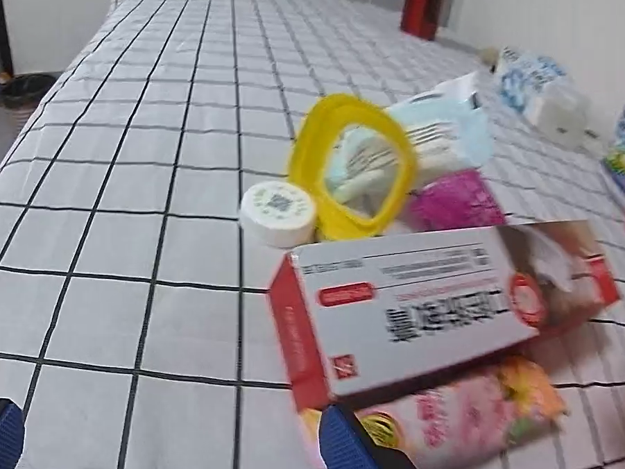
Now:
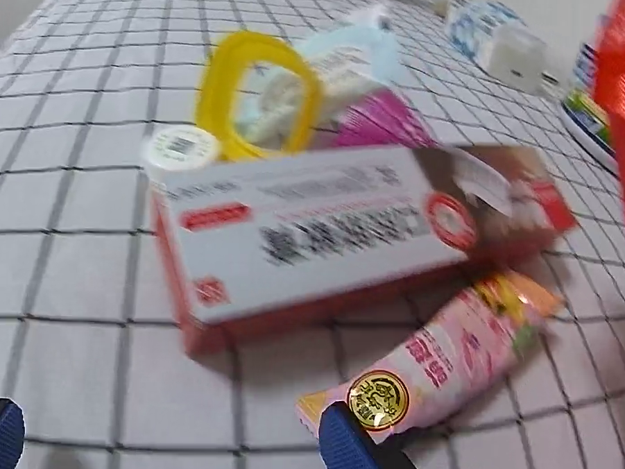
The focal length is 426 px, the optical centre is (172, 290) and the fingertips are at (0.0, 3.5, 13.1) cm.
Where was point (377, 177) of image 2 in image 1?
[472, 259]
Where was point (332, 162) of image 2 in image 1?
[436, 243]
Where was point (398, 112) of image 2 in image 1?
[475, 183]
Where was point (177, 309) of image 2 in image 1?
[292, 375]
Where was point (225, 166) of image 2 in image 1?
[349, 243]
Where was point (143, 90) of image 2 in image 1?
[225, 134]
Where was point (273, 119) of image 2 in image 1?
[362, 181]
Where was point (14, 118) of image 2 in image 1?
[95, 151]
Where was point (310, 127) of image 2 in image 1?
[402, 196]
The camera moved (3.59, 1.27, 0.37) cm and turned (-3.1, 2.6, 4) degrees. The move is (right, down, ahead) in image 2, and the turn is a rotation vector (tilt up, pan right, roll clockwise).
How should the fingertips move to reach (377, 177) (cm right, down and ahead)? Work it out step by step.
Match in image 1: (472, 259)
Lens distortion: too large to triangulate
Depth by eye ≈ 13.7 cm
Right of the camera ≈ 7.4 cm
Down from the camera ≈ -4.0 cm
Offset = (right, down, depth) − fingertips = (7.4, -4.0, 13.7) − (0.0, 3.5, 13.1) = (7.4, -7.5, 0.6) cm
Is that point where the fingertips would close? no
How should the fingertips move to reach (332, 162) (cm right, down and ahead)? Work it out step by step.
Match in image 1: (436, 243)
Lens distortion: too large to triangulate
Depth by eye ≈ 13.9 cm
Right of the camera ≈ 5.7 cm
Down from the camera ≈ -4.5 cm
Offset = (right, down, depth) − fingertips = (5.7, -4.5, 13.9) − (0.0, 3.5, 13.1) = (5.7, -8.0, 0.8) cm
Is that point where the fingertips would close? no
